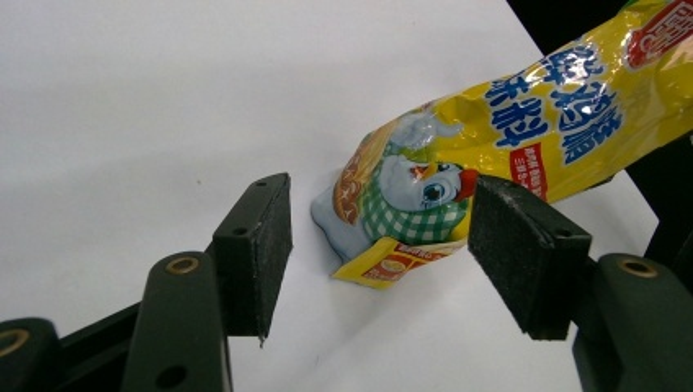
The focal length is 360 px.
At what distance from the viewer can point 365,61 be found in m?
0.311

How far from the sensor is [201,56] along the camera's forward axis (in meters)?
0.222

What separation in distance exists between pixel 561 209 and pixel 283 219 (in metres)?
0.392

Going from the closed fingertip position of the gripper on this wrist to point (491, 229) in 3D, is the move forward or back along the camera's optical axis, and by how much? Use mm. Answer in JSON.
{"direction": "back", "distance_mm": 18}

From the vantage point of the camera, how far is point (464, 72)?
1.319 feet

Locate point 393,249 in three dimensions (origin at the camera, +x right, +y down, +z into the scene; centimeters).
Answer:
(2.3, 2.6, 17.2)

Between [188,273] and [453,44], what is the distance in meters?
0.428

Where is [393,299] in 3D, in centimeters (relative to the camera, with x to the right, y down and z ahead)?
(2.9, 6.5, 22.4)

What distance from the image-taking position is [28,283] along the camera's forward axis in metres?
0.137

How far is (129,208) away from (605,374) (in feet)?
0.598

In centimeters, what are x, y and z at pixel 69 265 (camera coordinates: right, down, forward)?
(-11.5, 2.9, 14.6)

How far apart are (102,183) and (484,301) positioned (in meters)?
0.257

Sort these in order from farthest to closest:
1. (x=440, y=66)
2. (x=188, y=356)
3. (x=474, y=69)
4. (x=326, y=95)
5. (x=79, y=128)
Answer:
1. (x=474, y=69)
2. (x=440, y=66)
3. (x=326, y=95)
4. (x=79, y=128)
5. (x=188, y=356)

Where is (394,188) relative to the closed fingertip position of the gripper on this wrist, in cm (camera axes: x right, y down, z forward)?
(1.3, -0.6, 6.0)

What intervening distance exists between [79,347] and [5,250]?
11.7cm

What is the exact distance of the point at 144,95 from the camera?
7.56 inches

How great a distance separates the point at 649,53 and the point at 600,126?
3.9cm

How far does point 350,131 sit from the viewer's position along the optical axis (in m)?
0.266

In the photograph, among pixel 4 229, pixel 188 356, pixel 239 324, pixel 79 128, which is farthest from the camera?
pixel 79 128

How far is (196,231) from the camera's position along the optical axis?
7.00 inches

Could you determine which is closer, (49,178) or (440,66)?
(49,178)

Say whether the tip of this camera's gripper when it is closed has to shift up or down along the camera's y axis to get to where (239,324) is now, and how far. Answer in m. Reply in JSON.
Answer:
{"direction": "down", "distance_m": 0.026}

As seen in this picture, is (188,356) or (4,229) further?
(4,229)

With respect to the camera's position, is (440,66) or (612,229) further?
(612,229)

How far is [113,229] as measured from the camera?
159mm

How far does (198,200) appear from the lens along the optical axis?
0.605ft

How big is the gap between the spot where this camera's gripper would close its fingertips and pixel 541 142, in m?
0.080
